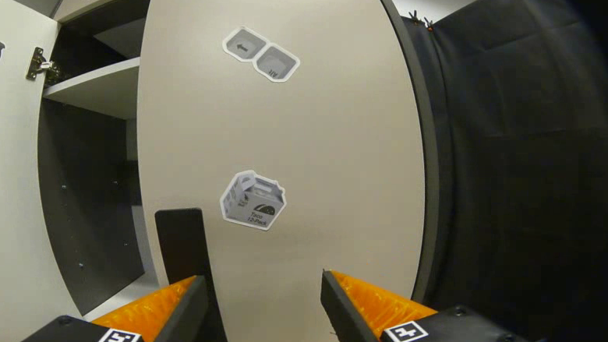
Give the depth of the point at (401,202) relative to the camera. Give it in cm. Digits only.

22.8

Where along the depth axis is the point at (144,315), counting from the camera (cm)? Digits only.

8.1

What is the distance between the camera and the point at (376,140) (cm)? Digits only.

22.4

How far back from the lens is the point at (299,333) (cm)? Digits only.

21.8

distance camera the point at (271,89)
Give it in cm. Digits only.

21.2

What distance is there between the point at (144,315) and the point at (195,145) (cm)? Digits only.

16.2

